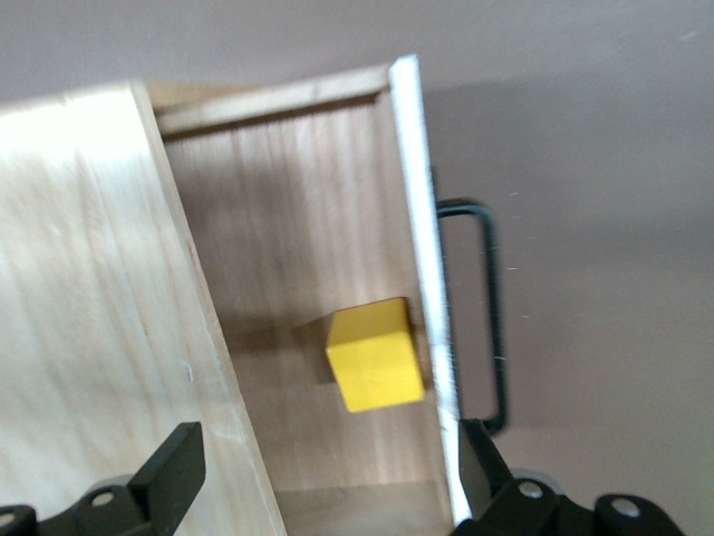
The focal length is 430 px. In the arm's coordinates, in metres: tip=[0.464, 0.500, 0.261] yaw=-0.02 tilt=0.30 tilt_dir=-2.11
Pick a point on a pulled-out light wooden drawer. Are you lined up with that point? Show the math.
Pulled-out light wooden drawer: at (324, 280)
Where the gripper would land: (370, 290)
Error right in the image ≈ -0.030 m
Error up in the image ≈ 0.004 m
Image right, in the arm's axes = (cos(yaw), sin(yaw)) = (cos(-0.02), sin(-0.02)) = (1.000, -0.020)
Image up, in the arm's axes = (-sin(yaw), cos(yaw)) = (0.020, 1.000)
Move = error right * image right + error up * image up = -0.030 * (1.000, -0.020) + 0.004 * (0.020, 1.000) = (-0.030, 0.005) m
New position = tip + move = (0.464, 0.500) + (-0.030, 0.005) = (0.434, 0.505) m
Length of the move = sqrt((-0.030)^2 + 0.005^2) = 0.030 m
Lined up (within 0.02 m)? 0.030 >= 0.02, so no
